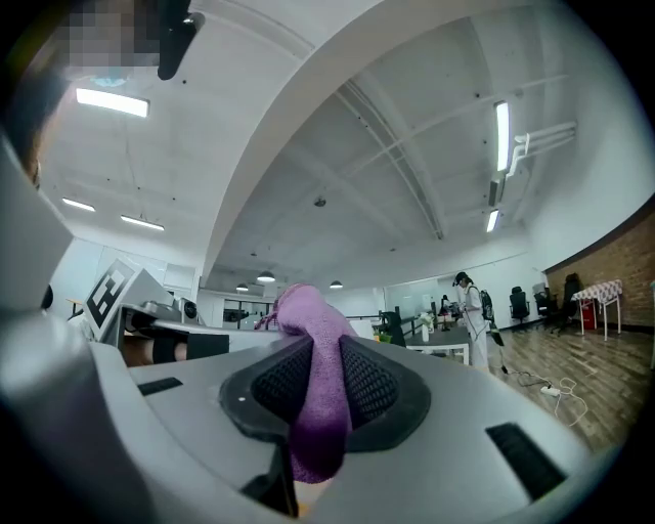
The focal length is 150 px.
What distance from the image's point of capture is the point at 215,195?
10.202 ft

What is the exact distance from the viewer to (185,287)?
4006 mm

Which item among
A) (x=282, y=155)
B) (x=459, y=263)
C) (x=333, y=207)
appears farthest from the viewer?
(x=459, y=263)

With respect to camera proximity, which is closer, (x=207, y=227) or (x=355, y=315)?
(x=207, y=227)

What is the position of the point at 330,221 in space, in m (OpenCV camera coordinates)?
(0.108, -1.151, 4.324)

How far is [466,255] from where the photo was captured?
4.28 m

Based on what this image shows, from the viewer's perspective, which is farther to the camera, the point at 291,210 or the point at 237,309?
the point at 237,309

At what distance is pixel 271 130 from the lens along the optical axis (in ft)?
2.44

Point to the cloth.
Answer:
(315, 409)

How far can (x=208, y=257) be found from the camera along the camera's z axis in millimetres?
2694

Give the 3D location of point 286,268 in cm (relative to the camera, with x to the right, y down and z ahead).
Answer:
(-197.5, 33.8, 743.5)

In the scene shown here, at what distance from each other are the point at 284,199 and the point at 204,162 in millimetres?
1877

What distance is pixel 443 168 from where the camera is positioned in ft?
7.50

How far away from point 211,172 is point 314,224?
115.19 inches

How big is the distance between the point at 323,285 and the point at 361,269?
2.06 metres

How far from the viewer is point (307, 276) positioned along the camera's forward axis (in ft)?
24.85

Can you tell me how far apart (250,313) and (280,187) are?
5196 millimetres

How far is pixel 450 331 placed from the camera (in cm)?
188.7
